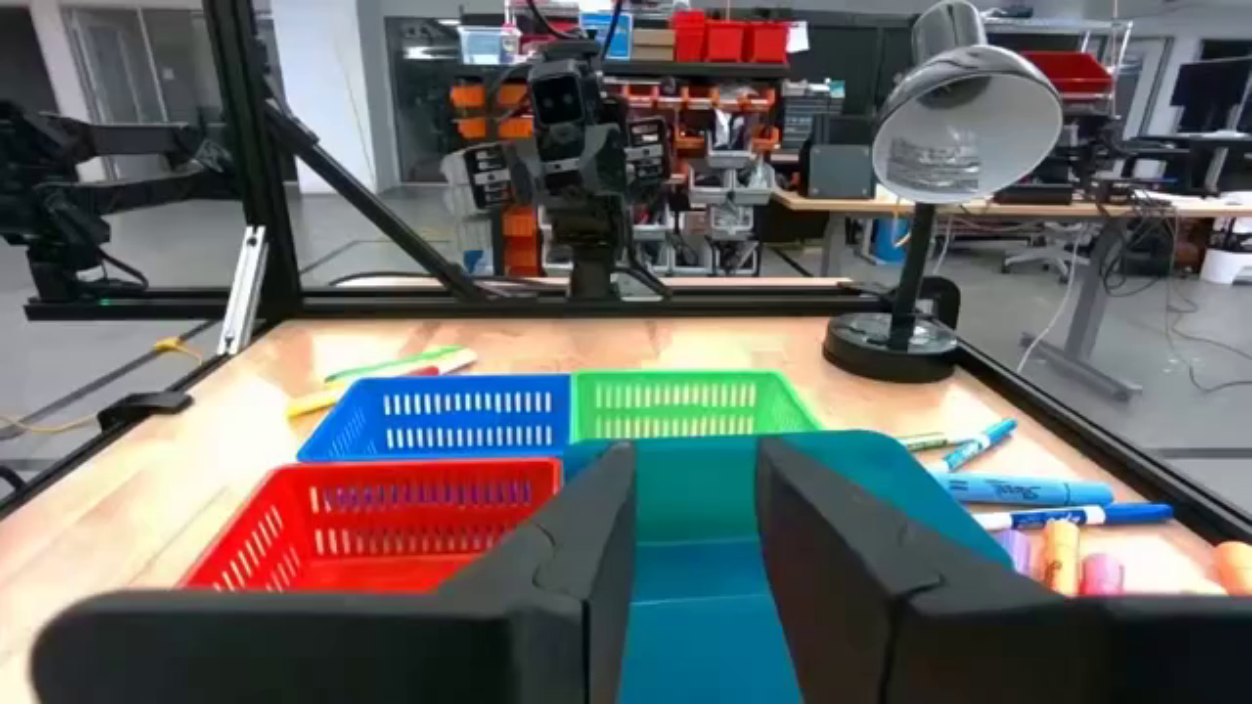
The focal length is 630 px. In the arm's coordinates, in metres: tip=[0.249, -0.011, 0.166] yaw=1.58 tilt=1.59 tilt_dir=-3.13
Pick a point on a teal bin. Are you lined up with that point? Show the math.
Teal bin: pixel (707, 644)
Where the gripper would land if lowered vertically: below the picture
Error right in the picture: about 0.020 m
Error up in the picture: about 0.092 m
Picture right, in the arm's axes = (cos(yaw), sin(yaw)) = (cos(1.58), sin(1.58)) = (-0.009, 1.000)
Picture up, in the arm's axes = (-sin(yaw), cos(yaw)) = (-1.000, -0.009)
Move = error right * picture right + error up * picture up = 0.020 * (-0.009, 1.000) + 0.092 * (-1.000, -0.009) = (-0.092, 0.019) m
Goal = tip + move = (0.249, -0.011) + (-0.092, 0.019) = (0.157, 0.008) m
Length of the move = sqrt((-0.092)^2 + 0.019^2) = 0.094 m
Lined up (within 0.02 m)? 0.094 >= 0.02, so no
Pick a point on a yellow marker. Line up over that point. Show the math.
Yellow marker: pixel (1059, 530)
Where the gripper would land if lowered vertically: below the picture
Error right in the picture: about 0.236 m
Error up in the picture: about 0.207 m
Picture right, in the arm's axes = (cos(yaw), sin(yaw)) = (cos(1.58), sin(1.58)) = (-0.009, 1.000)
Picture up, in the arm's axes = (-sin(yaw), cos(yaw)) = (-1.000, -0.009)
Move = error right * picture right + error up * picture up = 0.236 * (-0.009, 1.000) + 0.207 * (-1.000, -0.009) = (-0.209, 0.234) m
Goal = tip + move = (0.249, -0.011) + (-0.209, 0.234) = (0.040, 0.223) m
Length of the move = sqrt((-0.209)^2 + 0.234^2) = 0.314 m
Lined up to begin with (within 0.02 m)? 0.314 >= 0.02, so no
